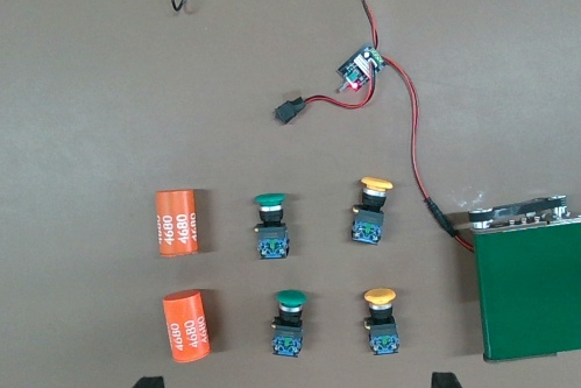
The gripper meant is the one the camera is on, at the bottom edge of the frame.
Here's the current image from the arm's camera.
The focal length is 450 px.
Q: How far should the end effector advance along its axis to be level with the orange cylinder at (175, 204)?
A: Roughly 14.9 inches.
Q: my fingertips and the green-capped button at (291, 297): how far apart?
A: Roughly 15.8 inches.
Q: Is it a move to the right to line the TCP up with the orange cylinder at (175, 204)? True or false?
A: False.
